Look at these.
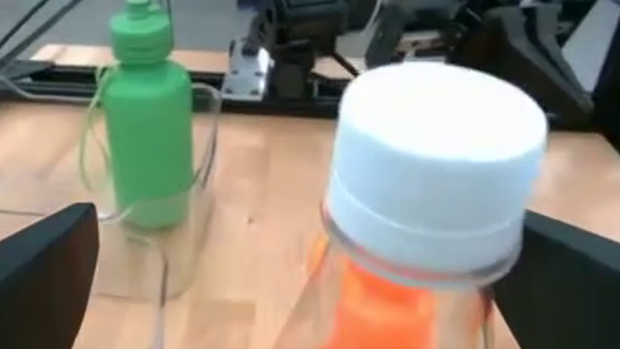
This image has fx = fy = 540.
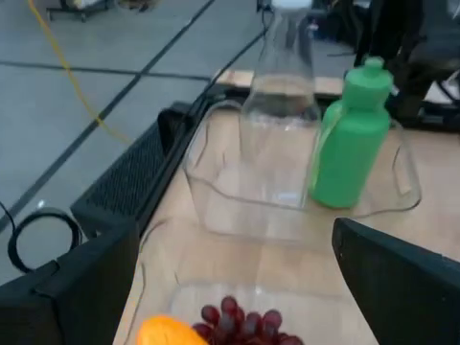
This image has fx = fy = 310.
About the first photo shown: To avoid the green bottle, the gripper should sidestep right.
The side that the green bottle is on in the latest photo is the right.
